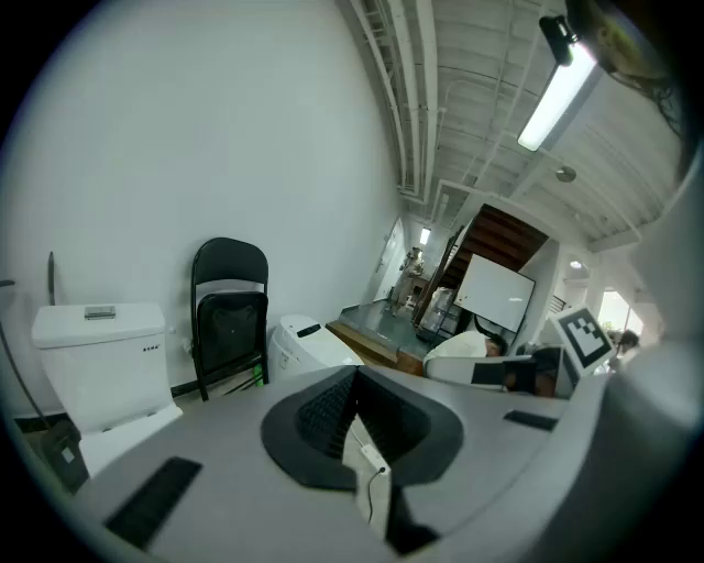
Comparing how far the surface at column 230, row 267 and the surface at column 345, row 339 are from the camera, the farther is the surface at column 345, row 339.
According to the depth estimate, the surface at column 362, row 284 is 2.79 m from the camera.
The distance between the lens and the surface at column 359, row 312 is 2.94 m.
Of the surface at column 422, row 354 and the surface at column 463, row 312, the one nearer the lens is the surface at column 422, row 354.
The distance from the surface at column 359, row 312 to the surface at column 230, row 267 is 2.43 m.
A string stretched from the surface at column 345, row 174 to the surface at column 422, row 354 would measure 2.30 m.
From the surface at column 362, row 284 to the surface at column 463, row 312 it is 1.89 m.
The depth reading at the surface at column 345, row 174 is 1.22 m.
